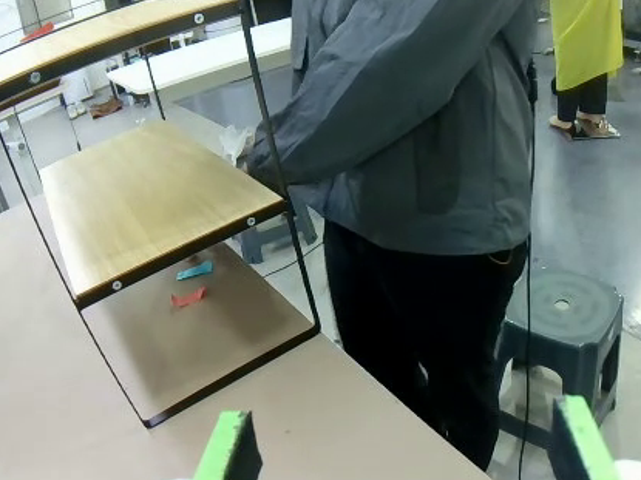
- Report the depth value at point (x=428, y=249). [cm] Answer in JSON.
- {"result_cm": 68.4}
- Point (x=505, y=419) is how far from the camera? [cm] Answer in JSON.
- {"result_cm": 126.9}
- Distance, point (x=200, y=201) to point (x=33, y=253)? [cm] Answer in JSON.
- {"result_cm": 52.3}
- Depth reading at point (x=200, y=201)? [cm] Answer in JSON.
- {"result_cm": 53.0}
